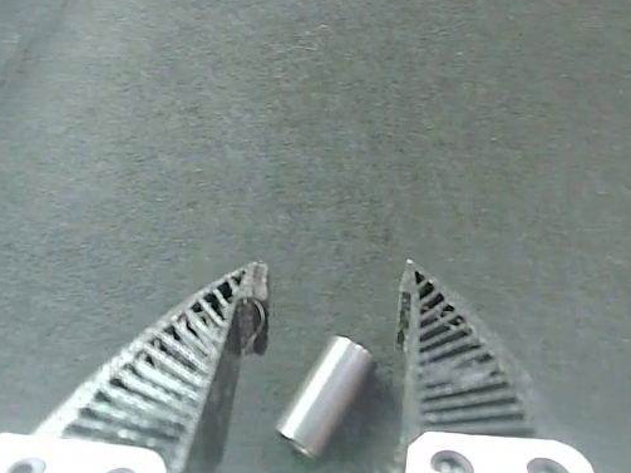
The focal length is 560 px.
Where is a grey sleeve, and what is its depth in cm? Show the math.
Position in the image: (328, 394)
Opposite edges: (295, 446), (359, 344)
Size in the image = √((359 - 295)² + (446 - 344)²) = 120 px
True size ≈ 3.4 cm
Depth = focal length × true size / size in the image = 560 × 3.4 / 120 = 15.9 cm
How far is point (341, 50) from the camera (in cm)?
26.6
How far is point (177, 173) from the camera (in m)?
0.234
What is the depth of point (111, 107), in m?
0.258
